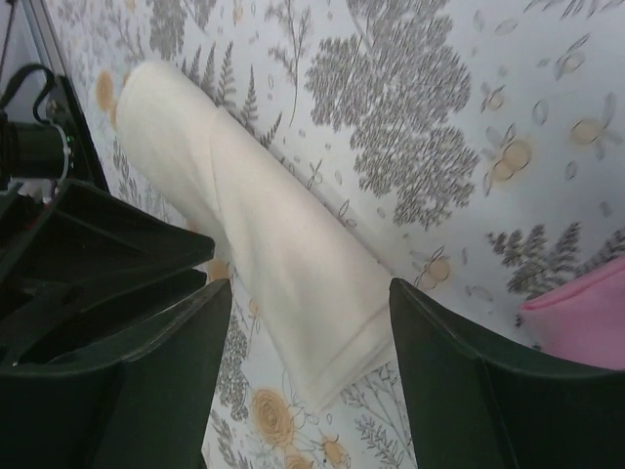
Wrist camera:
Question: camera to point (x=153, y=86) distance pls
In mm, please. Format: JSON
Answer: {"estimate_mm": 268}

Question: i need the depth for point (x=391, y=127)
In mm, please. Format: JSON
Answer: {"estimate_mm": 191}

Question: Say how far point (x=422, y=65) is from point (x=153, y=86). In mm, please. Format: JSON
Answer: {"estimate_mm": 188}

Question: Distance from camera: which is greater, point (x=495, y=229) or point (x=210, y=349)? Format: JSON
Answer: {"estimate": "point (x=495, y=229)"}

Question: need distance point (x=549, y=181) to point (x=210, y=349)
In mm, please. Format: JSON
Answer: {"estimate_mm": 141}

